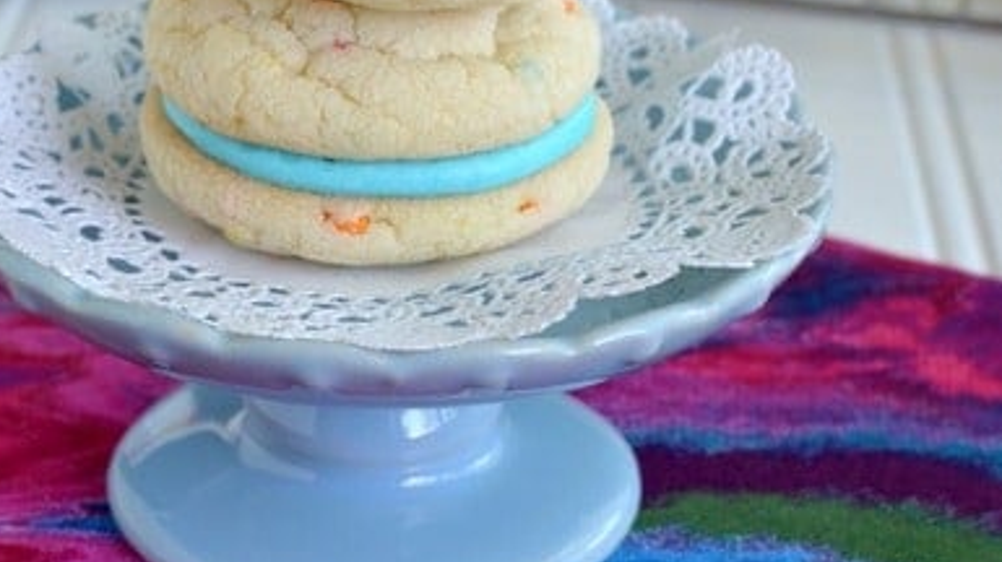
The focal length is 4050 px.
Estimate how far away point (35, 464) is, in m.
0.590
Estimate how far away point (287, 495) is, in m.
0.569
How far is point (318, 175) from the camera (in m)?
0.554
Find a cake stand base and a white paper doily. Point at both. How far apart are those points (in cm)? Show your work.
Cake stand base: at (370, 500), depth ≈ 56.8 cm
White paper doily: at (625, 243), depth ≈ 56.5 cm
Difference in the image plane ≈ 5.1 cm
Depth difference = 56.8 - 56.5 = 0.3 cm
Distance = sqrt(difference in the image plane^2 + depth difference^2) = sqrt(5.1^2 + 0.3^2) = 5.1 cm
